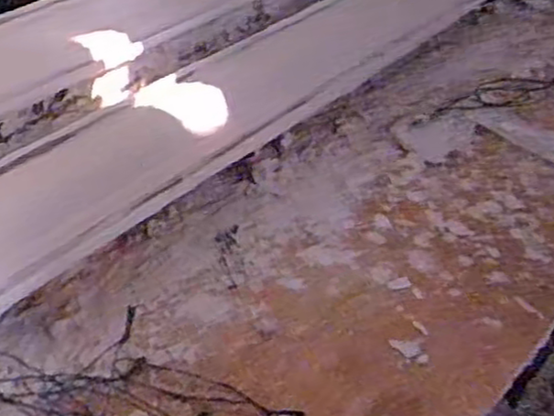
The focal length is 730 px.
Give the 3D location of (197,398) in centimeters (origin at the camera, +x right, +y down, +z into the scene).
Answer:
(-5.8, 13.5, 53.1)

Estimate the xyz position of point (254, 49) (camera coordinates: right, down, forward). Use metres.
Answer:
(-0.025, -0.171, 0.778)

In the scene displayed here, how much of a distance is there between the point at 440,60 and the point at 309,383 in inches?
23.16

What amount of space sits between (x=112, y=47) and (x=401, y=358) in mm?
425

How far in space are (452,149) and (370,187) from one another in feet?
0.372

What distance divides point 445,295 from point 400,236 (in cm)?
6.9

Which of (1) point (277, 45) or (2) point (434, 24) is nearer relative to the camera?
(1) point (277, 45)

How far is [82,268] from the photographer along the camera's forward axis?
1.927ft

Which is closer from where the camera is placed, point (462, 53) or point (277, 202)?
point (277, 202)

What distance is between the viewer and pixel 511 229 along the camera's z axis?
28.53 inches

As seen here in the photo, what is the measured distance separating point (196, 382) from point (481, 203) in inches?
14.40

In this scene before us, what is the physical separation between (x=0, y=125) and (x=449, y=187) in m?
0.450

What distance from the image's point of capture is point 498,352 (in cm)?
61.2

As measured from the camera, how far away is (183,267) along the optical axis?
62.0cm

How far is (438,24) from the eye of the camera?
99.2cm

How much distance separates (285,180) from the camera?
713 millimetres

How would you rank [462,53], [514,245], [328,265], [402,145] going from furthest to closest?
[462,53], [402,145], [514,245], [328,265]

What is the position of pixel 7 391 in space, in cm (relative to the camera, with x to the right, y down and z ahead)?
(-18.9, 12.8, 50.8)

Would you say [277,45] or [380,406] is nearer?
[380,406]

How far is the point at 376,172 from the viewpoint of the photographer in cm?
75.4

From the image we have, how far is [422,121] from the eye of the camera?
80.8 centimetres

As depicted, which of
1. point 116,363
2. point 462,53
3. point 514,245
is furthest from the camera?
point 462,53

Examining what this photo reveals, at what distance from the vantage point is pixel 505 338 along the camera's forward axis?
624 mm
